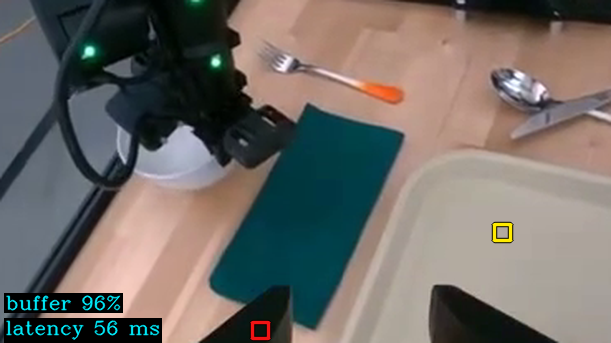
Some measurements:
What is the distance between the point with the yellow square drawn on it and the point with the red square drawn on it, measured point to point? 452 mm
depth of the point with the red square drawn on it 81 mm
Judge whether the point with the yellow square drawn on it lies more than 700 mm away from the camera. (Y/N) N
